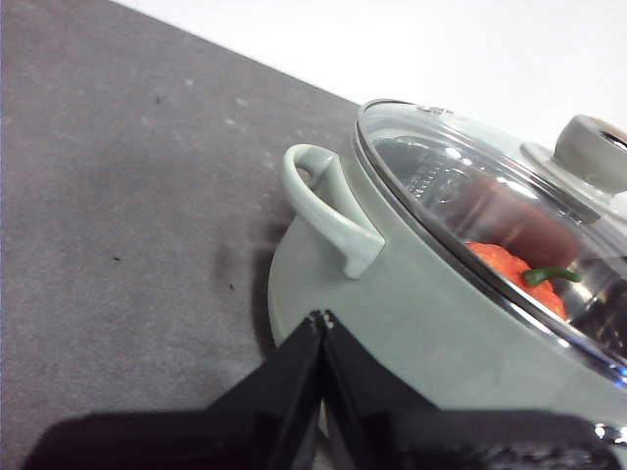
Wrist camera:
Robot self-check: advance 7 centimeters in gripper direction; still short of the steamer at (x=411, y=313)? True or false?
false
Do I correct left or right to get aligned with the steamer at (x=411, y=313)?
right
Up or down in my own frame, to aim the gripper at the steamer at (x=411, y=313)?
down
